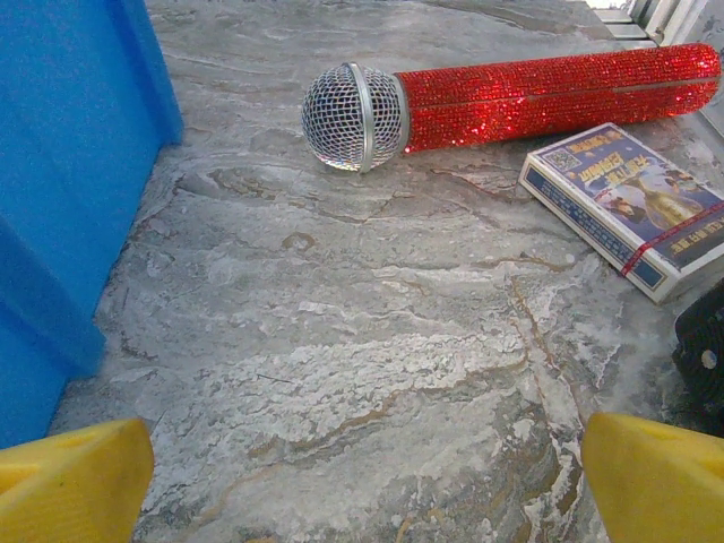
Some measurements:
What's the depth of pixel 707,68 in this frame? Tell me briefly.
Looks like 9.5 inches.
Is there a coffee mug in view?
No, there is no coffee mug in view.
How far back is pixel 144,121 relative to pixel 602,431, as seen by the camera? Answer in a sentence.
It's 5.1 inches deeper.
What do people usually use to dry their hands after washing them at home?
A hand towel
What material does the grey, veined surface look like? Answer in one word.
Stone
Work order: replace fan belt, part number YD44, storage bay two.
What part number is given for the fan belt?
The part number for the fan belt is YD44.
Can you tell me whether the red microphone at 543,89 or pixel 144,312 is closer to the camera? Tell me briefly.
Going with pixel 144,312.
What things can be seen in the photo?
There is a sparkly red microphone, a small printed card box, a blue plastic object, part of a black object and two yellow gripper fingertips.
